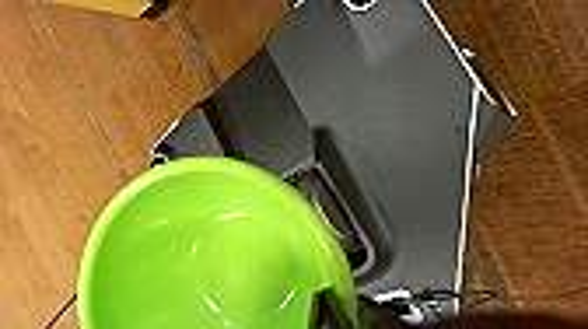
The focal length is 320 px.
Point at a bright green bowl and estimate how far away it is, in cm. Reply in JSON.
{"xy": [211, 253], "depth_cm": 16.5}
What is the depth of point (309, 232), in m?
0.143
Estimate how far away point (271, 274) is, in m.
0.159
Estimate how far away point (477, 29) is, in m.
0.603
